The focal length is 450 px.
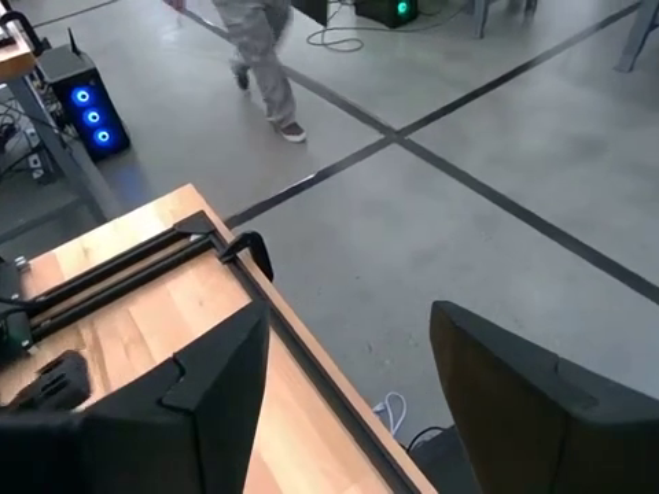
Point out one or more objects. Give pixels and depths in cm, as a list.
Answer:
- person (262, 56): 213.9 cm

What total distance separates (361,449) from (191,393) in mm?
506

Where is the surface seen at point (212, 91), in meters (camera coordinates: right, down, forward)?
(-0.779, -1.032, 2.909)

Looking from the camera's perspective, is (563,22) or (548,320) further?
(563,22)

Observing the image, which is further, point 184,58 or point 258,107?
point 184,58

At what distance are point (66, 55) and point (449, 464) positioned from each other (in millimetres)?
2635

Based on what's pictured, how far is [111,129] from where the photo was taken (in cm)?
242.4

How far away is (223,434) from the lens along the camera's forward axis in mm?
70

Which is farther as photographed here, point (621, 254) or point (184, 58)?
point (184, 58)

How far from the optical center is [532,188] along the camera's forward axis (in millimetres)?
2024

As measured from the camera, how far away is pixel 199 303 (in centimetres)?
68.0

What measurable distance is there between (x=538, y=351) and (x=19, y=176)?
100.05 inches

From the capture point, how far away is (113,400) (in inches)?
2.35

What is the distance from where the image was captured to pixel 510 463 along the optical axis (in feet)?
0.244

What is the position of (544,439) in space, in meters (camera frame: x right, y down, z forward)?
(0.031, 0.028, 0.065)

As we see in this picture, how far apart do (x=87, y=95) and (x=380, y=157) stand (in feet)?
5.096

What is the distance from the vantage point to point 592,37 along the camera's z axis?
9.572ft

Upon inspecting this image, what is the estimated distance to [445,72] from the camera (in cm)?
279.7
